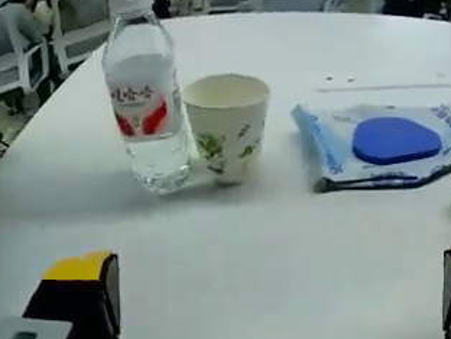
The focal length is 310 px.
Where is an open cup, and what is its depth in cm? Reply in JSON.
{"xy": [226, 126], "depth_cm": 23.0}
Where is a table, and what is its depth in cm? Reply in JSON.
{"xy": [256, 262], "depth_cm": 20.0}
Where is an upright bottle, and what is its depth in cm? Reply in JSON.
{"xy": [143, 102], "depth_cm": 20.4}
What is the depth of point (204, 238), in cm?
21.7
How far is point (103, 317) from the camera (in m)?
0.07
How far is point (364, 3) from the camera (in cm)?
286.9
